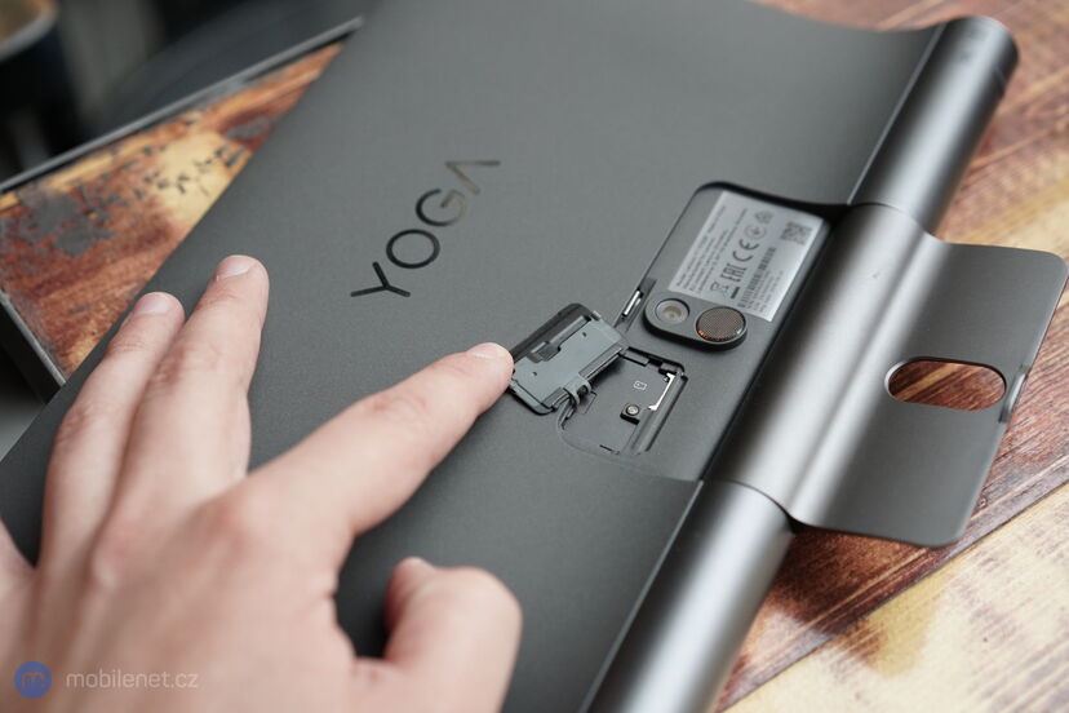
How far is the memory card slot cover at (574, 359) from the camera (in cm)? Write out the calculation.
Endpoints: (597, 314), (523, 403)
Real size ≈ 2.7 cm
Size in the image = √((597 − 523)² + (403 − 314)²) = 116 px
Focal length ≈ 1630 px
Distance = focal length × real size ÷ size in the image = 1630 × 2.7 ÷ 116 = 37.9 cm
